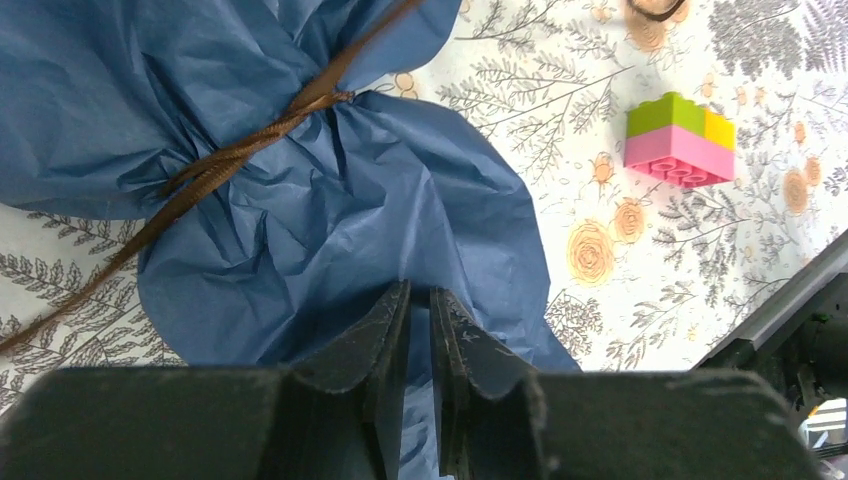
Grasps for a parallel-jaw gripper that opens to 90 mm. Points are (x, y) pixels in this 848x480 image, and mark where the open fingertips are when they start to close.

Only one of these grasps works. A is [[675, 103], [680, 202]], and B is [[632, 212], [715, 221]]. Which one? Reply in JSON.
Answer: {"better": "A", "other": "misses"}

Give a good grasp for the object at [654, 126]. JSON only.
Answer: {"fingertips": [[634, 197], [641, 72]]}

